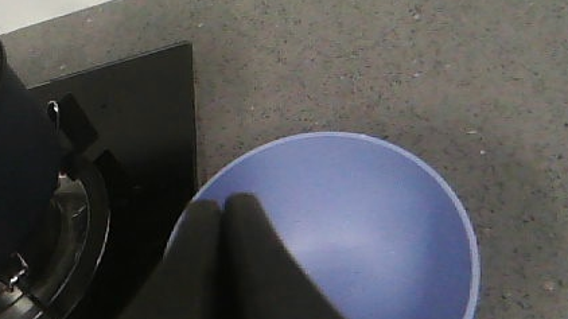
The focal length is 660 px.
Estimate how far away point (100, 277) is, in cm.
42.0
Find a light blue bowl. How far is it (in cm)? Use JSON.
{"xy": [376, 228], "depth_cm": 37.7}
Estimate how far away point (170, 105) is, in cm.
51.6
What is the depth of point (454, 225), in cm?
30.6
